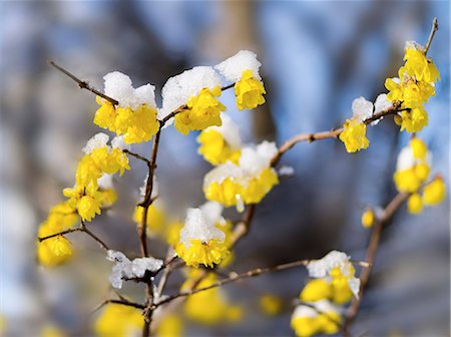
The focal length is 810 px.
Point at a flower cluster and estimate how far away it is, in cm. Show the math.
Position in the image: (413, 87)
Opposite edges: (408, 131), (417, 43)
Apparent size = sqrt((417 - 408)^2 + (131 - 43)^2) = 88 px
Actual size ≈ 4.6 cm
Distance from the camera = focal length * actual size / apparent size = 810 * 4.6 / 88 = 42.3 cm
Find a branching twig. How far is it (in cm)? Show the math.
Position in the image: (235, 280)
Opposite edges: (154, 304), (309, 260)
Apparent size = sqrt((309 - 154)^2 + (304 - 260)^2) = 161 px
Actual size ≈ 9.8 cm
Distance from the camera = focal length * actual size / apparent size = 810 * 9.8 / 161 = 49.3 cm
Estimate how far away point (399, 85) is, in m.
0.427
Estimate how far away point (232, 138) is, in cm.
52.6
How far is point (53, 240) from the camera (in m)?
0.449
